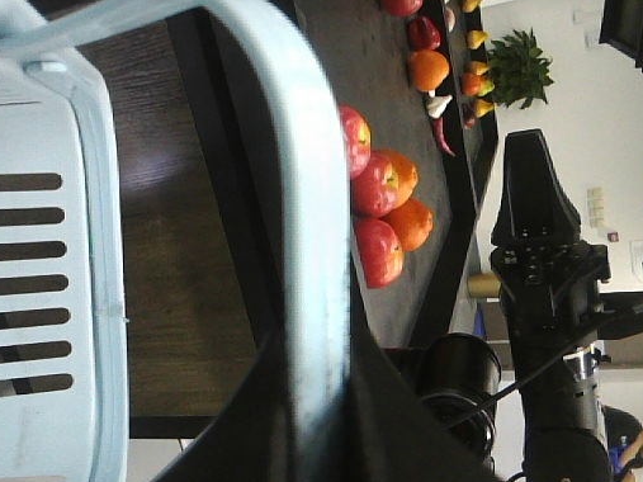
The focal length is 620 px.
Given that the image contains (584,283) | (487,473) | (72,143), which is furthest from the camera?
(584,283)

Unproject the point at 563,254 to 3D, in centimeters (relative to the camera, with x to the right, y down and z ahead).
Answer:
(15.1, 0.8, 39.5)

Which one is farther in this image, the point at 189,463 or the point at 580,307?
the point at 580,307

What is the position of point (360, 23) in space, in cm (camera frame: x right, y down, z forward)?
(7.2, -40.2, 114.6)

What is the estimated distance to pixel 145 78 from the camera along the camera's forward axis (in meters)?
0.776

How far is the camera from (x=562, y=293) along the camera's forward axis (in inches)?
15.39

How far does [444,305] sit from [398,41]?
0.617 m

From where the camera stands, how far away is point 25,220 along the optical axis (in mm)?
281

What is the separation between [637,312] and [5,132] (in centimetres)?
35.9

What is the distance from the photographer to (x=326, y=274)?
0.303ft

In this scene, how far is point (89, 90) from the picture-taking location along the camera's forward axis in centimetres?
25.8

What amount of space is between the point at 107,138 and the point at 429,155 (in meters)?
1.433

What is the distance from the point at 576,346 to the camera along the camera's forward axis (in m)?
0.397

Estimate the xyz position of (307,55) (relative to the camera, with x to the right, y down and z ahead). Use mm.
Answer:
(-2, -28, 94)

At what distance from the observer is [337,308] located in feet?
0.307

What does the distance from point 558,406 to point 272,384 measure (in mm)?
365

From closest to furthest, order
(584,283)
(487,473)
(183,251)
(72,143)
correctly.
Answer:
(487,473)
(72,143)
(584,283)
(183,251)

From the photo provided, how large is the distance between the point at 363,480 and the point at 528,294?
33.7 centimetres

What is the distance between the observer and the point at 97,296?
0.289 meters

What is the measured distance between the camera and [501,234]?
1.364ft

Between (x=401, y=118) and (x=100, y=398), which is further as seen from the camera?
(x=401, y=118)

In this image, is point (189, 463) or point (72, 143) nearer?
point (189, 463)

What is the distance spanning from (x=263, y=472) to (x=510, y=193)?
365 millimetres
